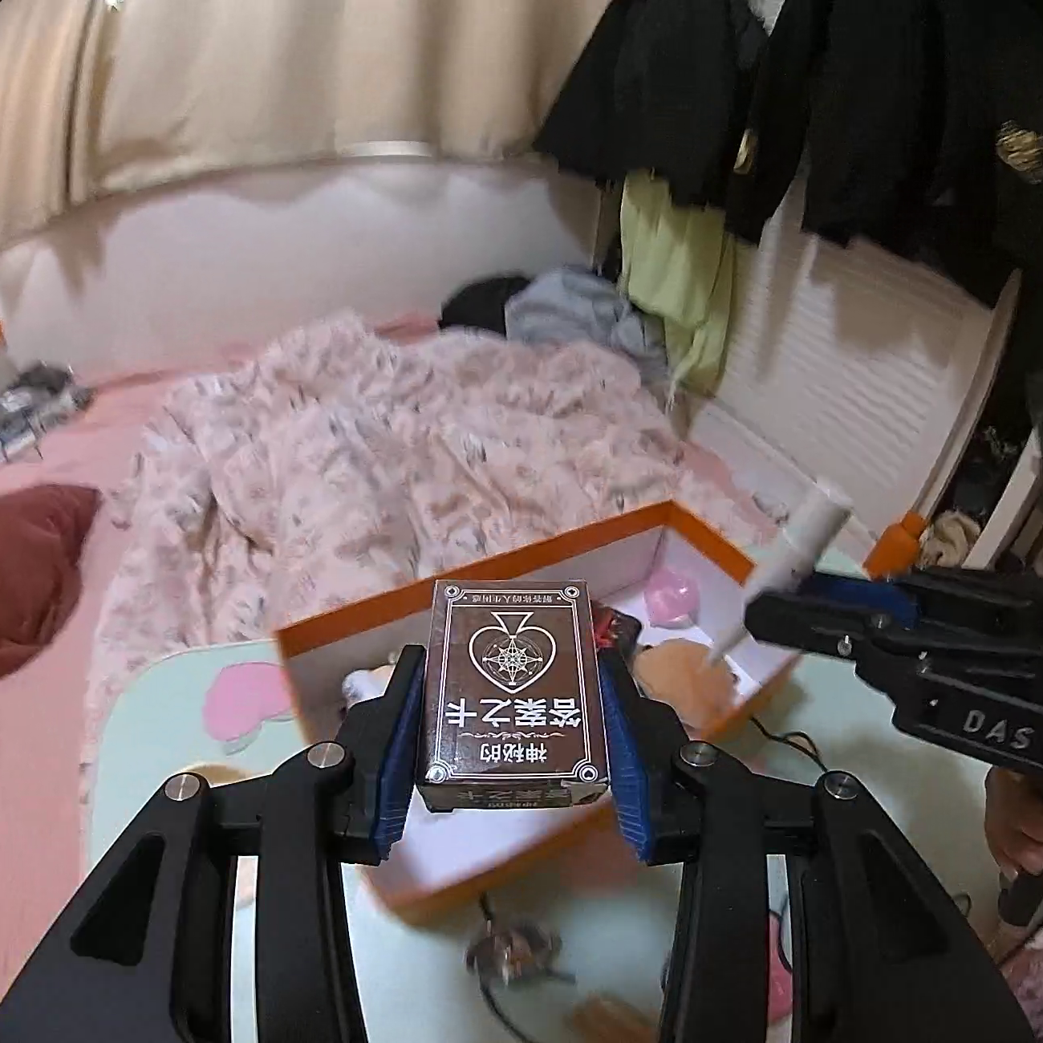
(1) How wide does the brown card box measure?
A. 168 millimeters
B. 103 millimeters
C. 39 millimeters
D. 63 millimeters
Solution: C.
